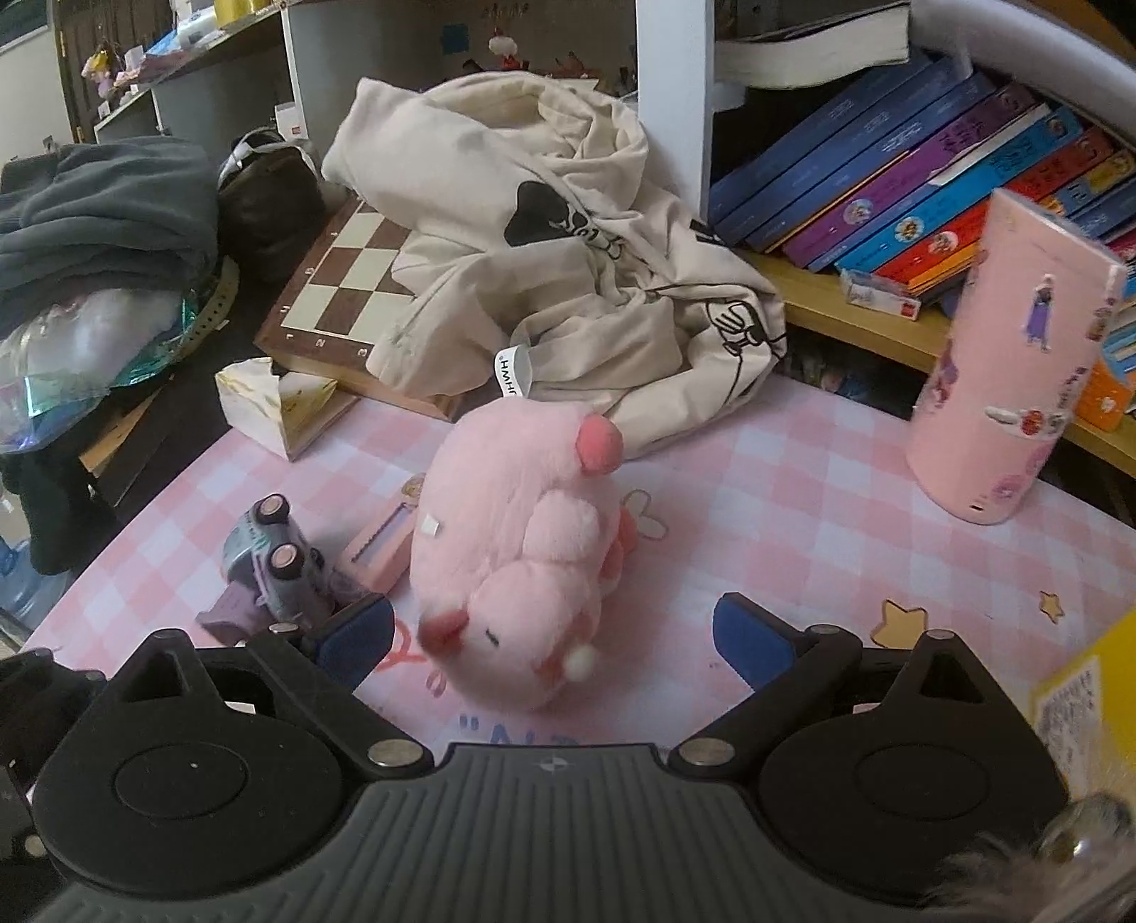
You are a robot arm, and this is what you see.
Please report the distance between the lens and the chessboard at column 341, row 299. Give it in millimetres. Return JSON.
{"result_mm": 286}
Is the pink plush pig at column 522, row 533 small enough across to fit a 60 mm opening? Return JSON.
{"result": false}
Say which is more distant from the camera: the pink plush pig at column 522, row 533 or the pink cylinder at column 1003, row 446. Return JSON.
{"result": "pink cylinder"}
